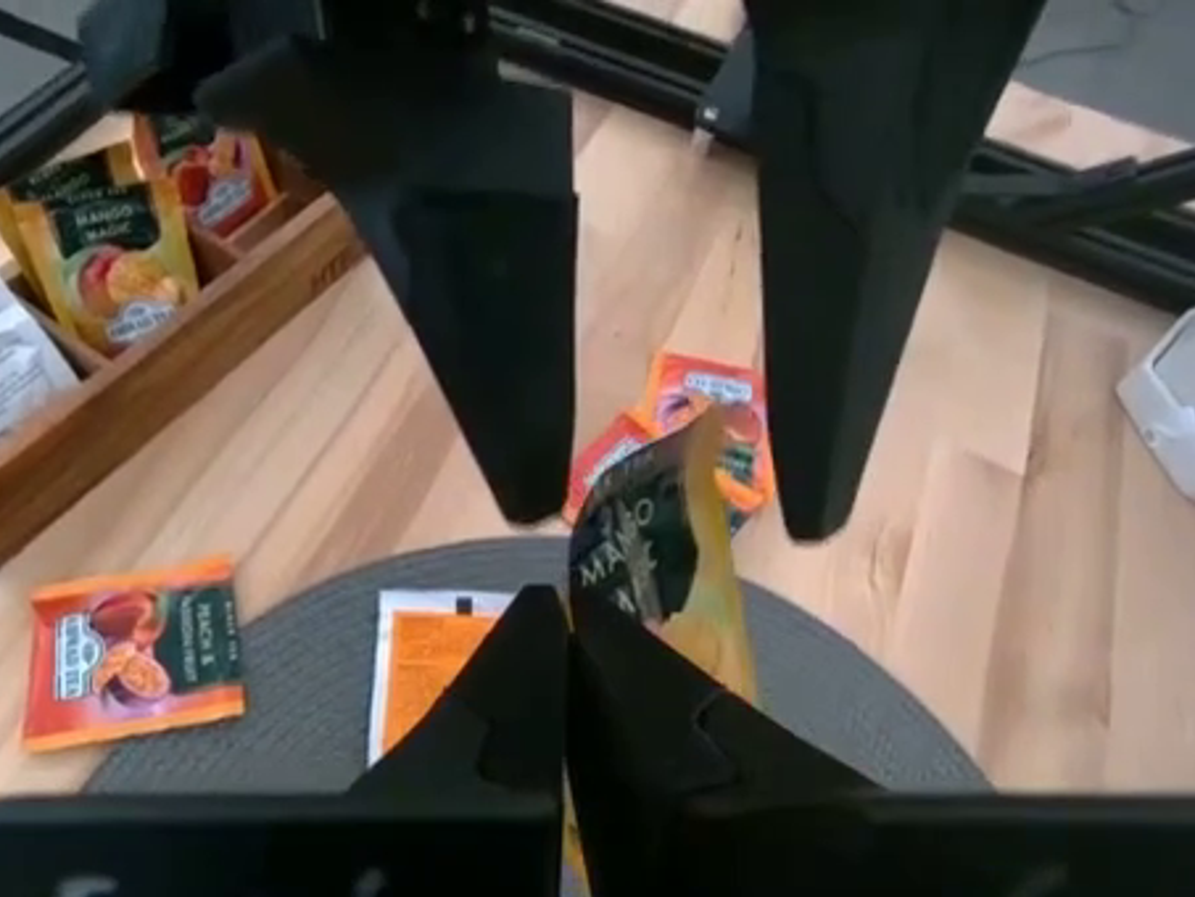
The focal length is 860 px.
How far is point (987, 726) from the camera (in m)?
0.34
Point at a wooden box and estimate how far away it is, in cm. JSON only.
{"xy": [286, 254], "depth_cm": 38.5}
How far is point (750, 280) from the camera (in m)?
0.46
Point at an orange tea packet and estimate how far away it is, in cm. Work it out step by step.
Position in the image: (135, 631)
Edge pixels: (34, 670), (237, 637)
Size in pixels = sqrt((237 - 34)**2 + (670 - 637)**2) = 206 px
Actual size ~ 7.4 cm
Depth = focal length * actual size / size in pixels = 860 * 7.4 / 206 = 30.9 cm
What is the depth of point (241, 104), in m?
0.12
